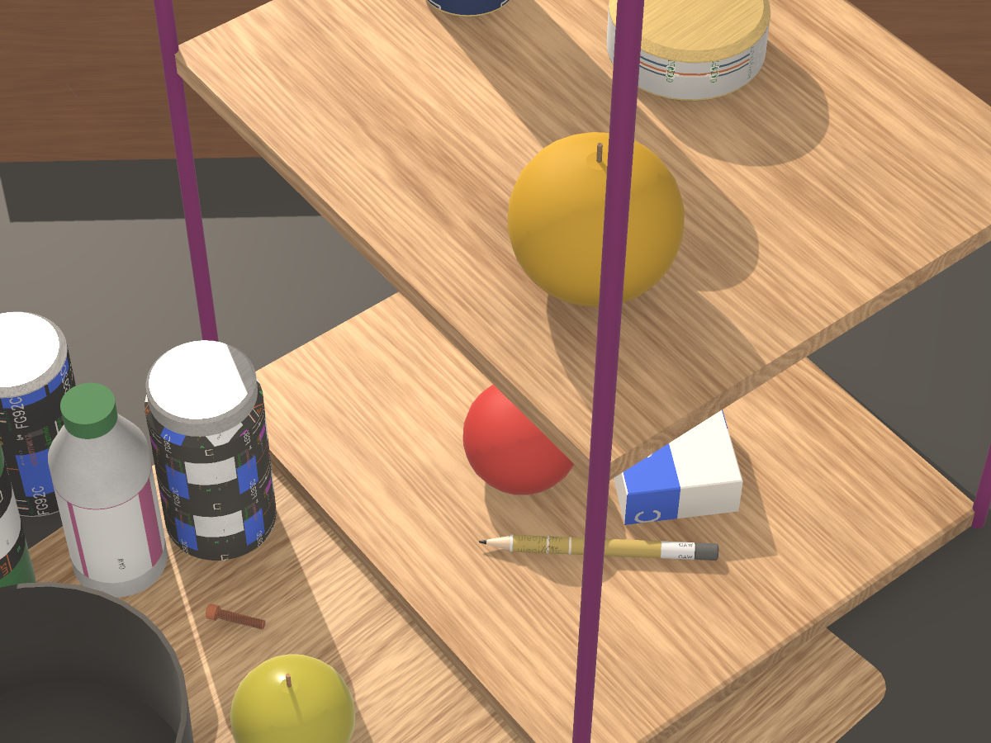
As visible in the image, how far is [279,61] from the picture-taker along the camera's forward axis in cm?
118.1

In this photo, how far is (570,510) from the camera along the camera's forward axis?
52.95 inches

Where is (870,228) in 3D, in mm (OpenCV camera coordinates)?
(187, -71, 1103)

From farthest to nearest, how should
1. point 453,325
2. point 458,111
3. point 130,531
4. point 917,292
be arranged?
point 917,292 > point 130,531 > point 458,111 > point 453,325

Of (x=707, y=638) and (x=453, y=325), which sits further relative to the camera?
(x=707, y=638)

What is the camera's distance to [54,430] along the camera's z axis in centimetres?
130.4

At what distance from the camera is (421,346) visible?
143.1 centimetres

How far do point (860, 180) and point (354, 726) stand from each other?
0.423 m

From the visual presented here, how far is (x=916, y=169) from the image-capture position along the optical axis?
1.130 metres

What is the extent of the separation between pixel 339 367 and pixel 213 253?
0.147m

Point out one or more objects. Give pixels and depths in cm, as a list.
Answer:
- can [698, 46]: 113.8 cm
- jar [211, 450]: 124.9 cm

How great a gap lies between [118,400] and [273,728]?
30.8 centimetres

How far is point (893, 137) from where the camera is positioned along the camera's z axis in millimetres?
1145

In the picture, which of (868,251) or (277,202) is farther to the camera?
(277,202)

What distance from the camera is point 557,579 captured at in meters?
1.312

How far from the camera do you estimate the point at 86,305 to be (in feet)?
4.826

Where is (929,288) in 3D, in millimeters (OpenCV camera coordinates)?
(291, -56, 1485)

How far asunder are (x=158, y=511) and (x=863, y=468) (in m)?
0.431
